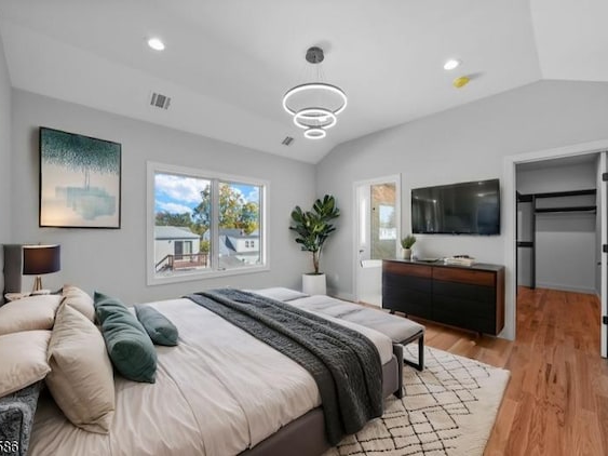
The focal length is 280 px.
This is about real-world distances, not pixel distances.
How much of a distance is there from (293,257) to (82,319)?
411 cm

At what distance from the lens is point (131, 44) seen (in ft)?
8.92

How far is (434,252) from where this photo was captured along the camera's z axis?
4.13m

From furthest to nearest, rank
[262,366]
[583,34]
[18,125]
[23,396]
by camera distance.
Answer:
[18,125], [583,34], [262,366], [23,396]

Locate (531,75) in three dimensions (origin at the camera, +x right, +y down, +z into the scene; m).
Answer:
(2.53, -1.69, 3.07)

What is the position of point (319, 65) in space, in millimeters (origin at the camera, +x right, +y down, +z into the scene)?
(167, -1747, 3006)

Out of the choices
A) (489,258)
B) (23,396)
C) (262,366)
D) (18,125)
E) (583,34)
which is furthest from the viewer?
(489,258)

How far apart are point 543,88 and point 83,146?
5.28 meters

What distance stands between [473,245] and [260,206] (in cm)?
346

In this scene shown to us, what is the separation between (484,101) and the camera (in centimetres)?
360

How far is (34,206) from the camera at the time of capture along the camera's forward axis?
2.97 meters

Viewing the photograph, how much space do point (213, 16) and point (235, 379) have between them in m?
2.76

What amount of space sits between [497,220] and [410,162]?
149 cm

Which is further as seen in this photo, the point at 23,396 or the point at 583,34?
the point at 583,34

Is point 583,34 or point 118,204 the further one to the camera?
point 118,204

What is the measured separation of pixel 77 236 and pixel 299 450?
332cm

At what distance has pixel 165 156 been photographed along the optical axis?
12.8 feet

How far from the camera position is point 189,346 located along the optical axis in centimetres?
184

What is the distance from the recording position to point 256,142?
15.6 feet

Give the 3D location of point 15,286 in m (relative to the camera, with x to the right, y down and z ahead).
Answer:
(-2.38, 0.49, 2.32)

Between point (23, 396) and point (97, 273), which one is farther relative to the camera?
point (97, 273)

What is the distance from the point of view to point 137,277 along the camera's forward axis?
3.68 meters

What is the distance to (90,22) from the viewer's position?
2.45m
